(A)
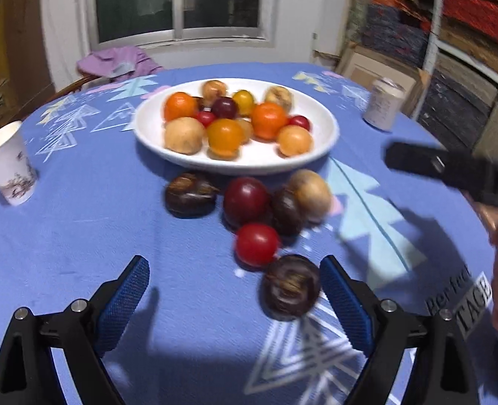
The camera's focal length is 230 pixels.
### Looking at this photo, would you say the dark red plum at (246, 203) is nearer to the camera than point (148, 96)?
Yes.

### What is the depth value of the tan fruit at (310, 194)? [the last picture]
About 0.17 m.

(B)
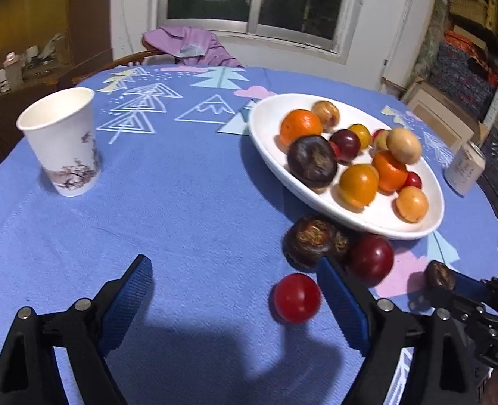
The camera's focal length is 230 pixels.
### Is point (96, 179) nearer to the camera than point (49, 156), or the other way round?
Point (49, 156).

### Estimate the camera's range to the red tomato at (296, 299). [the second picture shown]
About 0.12 m.

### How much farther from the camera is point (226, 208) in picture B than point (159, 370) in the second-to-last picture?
0.08 m.

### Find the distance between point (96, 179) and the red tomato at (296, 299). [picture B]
About 0.20 m.

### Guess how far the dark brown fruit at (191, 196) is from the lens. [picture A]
About 0.18 m.

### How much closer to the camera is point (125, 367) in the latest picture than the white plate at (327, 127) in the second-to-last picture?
0.18 m.

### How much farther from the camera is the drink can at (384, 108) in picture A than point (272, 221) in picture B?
0.13 m.

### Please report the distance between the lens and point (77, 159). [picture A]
About 0.23 m.

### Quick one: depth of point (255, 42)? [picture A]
About 1.16 m.

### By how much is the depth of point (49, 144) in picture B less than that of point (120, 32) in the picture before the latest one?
0.82 m.

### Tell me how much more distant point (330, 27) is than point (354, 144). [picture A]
About 0.83 m.

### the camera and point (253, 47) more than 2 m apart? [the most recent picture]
No.

